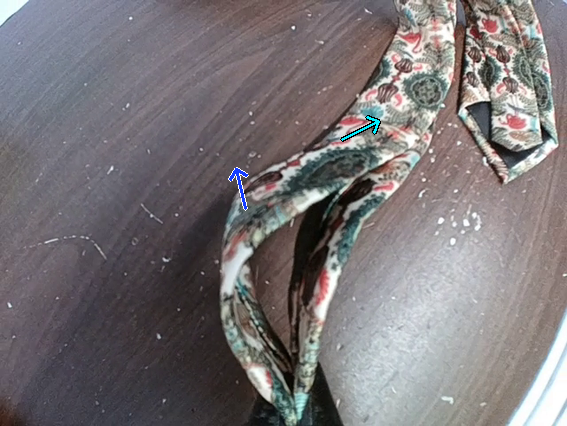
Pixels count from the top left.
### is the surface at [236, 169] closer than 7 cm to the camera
no

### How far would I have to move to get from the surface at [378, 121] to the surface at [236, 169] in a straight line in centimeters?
~8.6 cm

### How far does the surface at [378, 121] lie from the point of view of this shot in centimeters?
~16.3 cm

